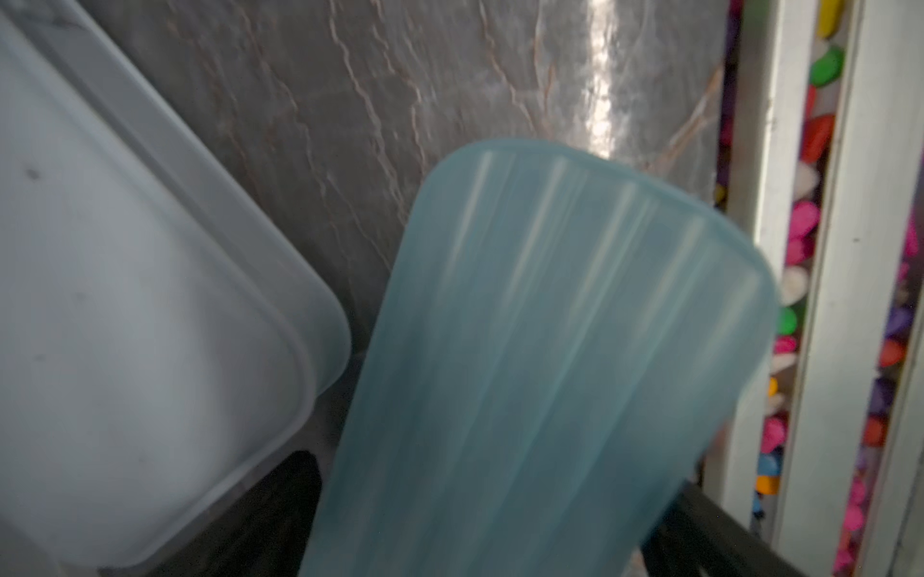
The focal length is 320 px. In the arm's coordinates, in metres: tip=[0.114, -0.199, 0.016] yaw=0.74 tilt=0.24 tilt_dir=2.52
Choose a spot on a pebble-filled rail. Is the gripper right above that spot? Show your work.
Pebble-filled rail: pixel (800, 251)
Spot straight below the gripper: (467, 447)
Offset right in the picture ≈ 0.091 m
Offset up in the picture ≈ 0.058 m
Picture right, in the arm's axes = (cos(yaw), sin(yaw)) = (cos(0.74), sin(0.74)) = (0.738, 0.674)
Picture up, in the arm's axes = (-sin(yaw), cos(yaw)) = (-0.674, 0.738)
Move = offset right × picture right + offset up × picture up = 0.091 × (0.738, 0.674) + 0.058 × (-0.674, 0.738) = (0.028, 0.104) m
Goal = tip + move = (0.114, -0.199) + (0.028, 0.104) = (0.142, -0.095) m
Length of the move = √(0.028² + 0.104²) = 0.108 m
Lined up (within 0.02 m)? 0.108 ≥ 0.02, so no
